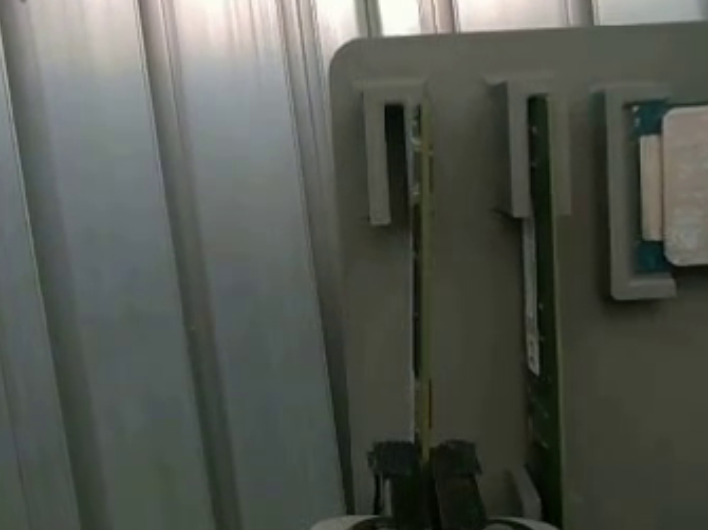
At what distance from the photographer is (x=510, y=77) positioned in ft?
0.736

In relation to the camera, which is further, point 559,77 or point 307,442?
point 307,442

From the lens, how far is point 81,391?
0.823ft

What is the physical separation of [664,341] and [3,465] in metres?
0.197

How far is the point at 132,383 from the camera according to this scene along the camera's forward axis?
0.820 feet

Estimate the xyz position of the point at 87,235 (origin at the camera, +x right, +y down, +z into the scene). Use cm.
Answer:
(-7.7, -0.9, 24.4)

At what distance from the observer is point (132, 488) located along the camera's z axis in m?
0.255

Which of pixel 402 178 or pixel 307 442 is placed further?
pixel 307 442

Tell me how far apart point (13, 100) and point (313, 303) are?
104 millimetres

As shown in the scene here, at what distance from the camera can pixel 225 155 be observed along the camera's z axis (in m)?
0.239

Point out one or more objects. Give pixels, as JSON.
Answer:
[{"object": "ram", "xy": [421, 281]}]

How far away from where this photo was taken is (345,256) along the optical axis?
0.768 feet

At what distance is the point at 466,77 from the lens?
225 mm

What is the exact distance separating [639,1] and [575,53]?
0.028 metres

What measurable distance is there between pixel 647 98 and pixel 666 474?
0.357 ft

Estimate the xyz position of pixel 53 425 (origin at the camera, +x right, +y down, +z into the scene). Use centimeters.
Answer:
(-8.9, 4.7, 25.2)

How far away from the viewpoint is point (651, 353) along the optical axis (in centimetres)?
23.6
